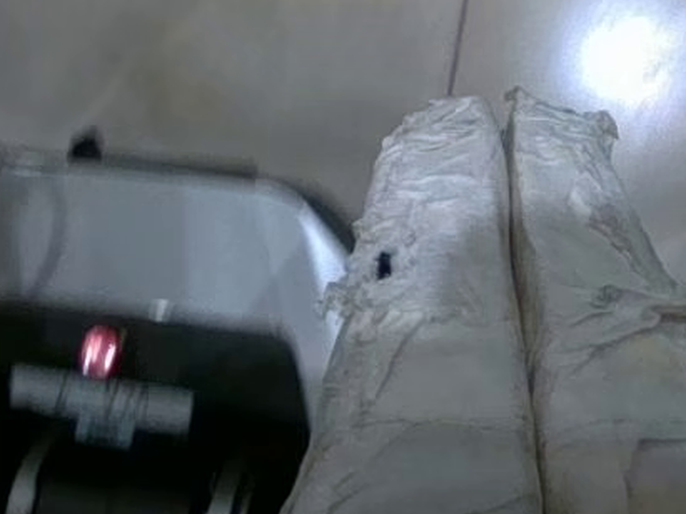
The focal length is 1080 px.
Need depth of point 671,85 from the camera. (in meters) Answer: ~0.849m.
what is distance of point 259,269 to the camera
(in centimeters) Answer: ~67.9cm.
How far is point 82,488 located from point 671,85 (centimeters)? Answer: ~54.5cm.
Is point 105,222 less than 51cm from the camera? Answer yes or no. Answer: No.
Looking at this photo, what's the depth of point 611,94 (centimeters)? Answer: ~86.2cm.
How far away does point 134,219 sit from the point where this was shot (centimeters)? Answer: ~69.5cm.
